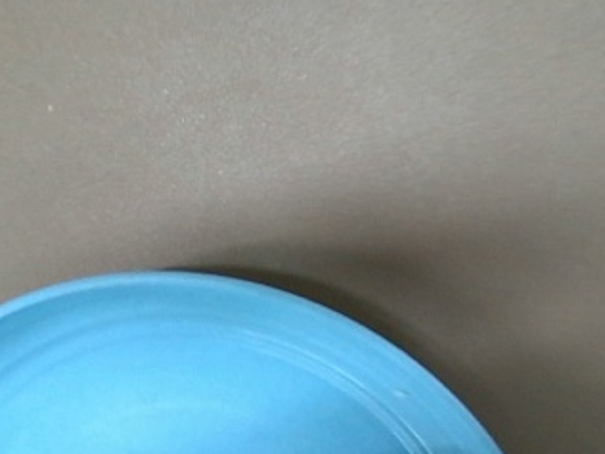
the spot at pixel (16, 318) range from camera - 7 inches
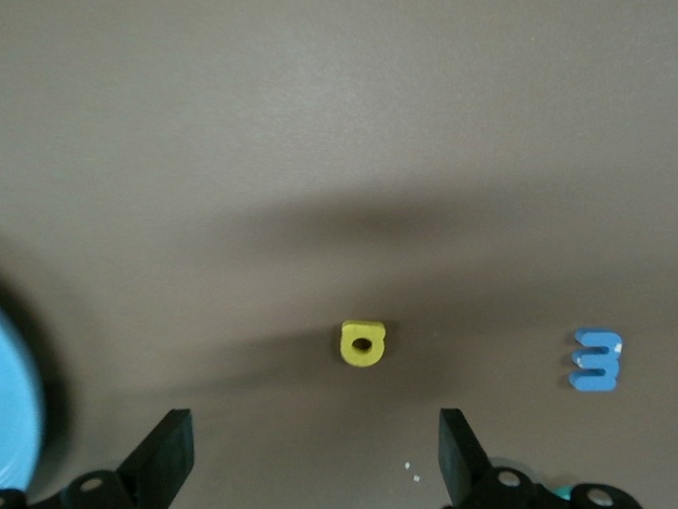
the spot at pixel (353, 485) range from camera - 10 inches
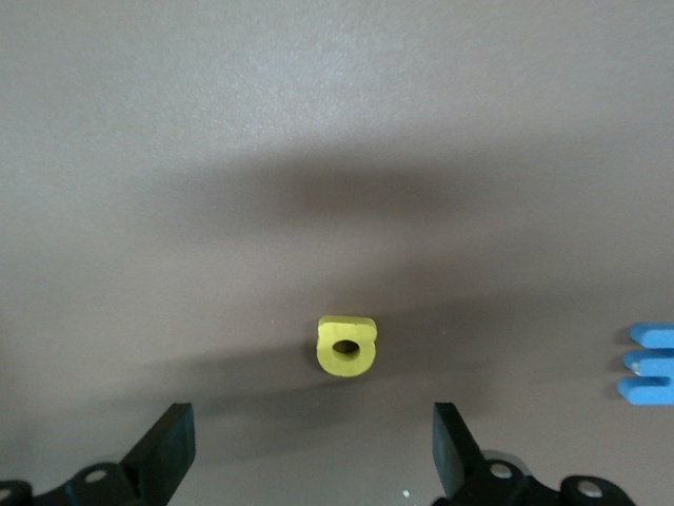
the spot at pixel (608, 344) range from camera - 7 inches
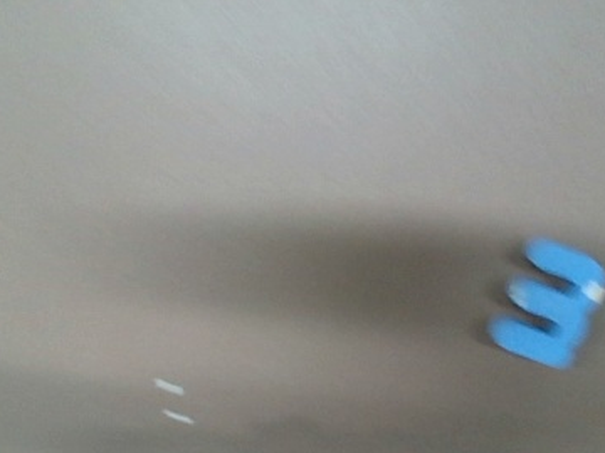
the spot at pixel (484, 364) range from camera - 8 inches
